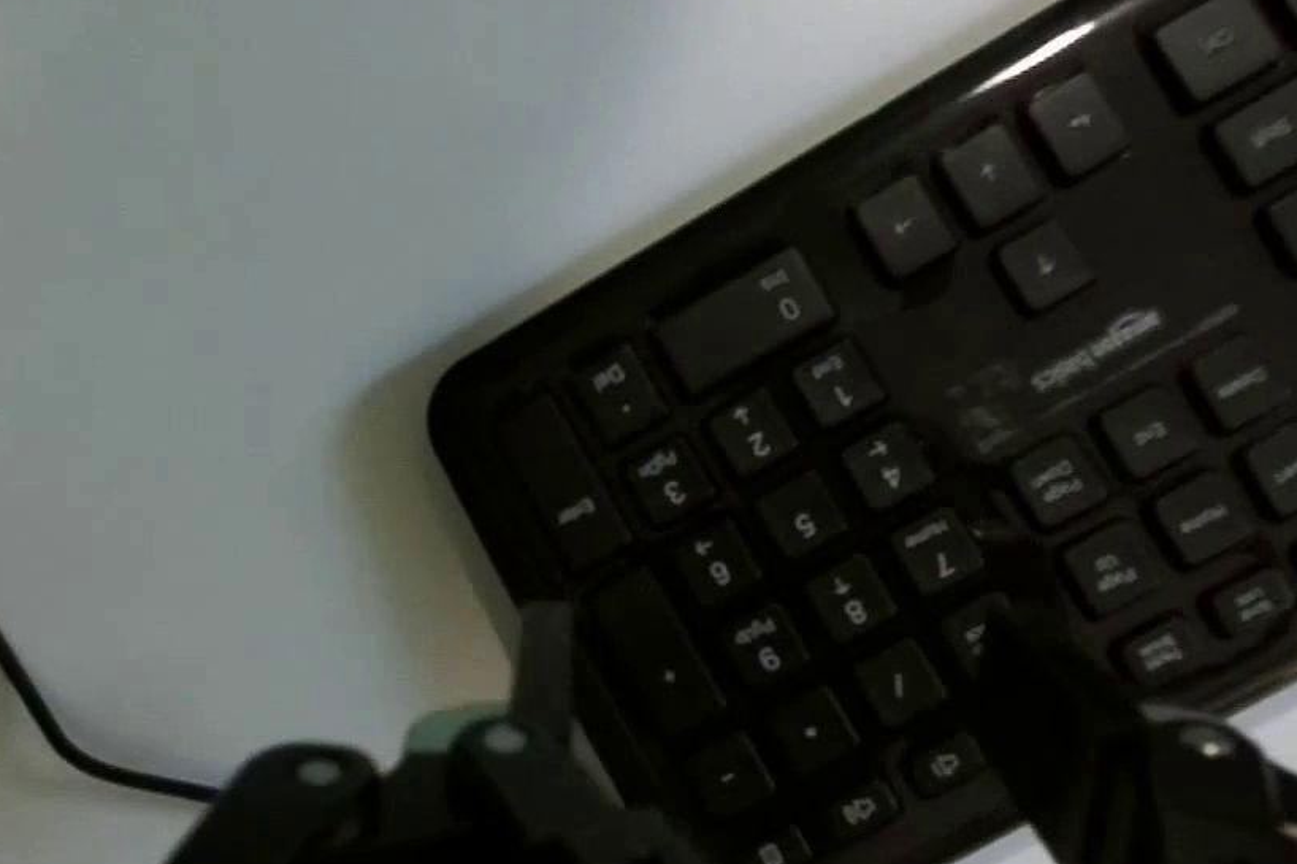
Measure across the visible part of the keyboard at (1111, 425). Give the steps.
Physical size ≈ 13.5 cm
Edge pixels: (928, 84), (1257, 697)
Size in pixels = √((1257 − 928)² + (697 − 84)²) = 696 px
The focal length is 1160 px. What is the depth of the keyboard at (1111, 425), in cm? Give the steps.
Depth = focal length × physical size ÷ size in pixels = 1160 × 13.5 ÷ 696 = 22.5 cm
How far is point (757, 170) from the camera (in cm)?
24.7
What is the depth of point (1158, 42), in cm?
22.4
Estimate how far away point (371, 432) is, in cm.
25.7
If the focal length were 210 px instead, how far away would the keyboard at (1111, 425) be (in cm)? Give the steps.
Depth = focal length × physical size ÷ size in pixels = 210 × 13.5 ÷ 696 = 4.1 cm
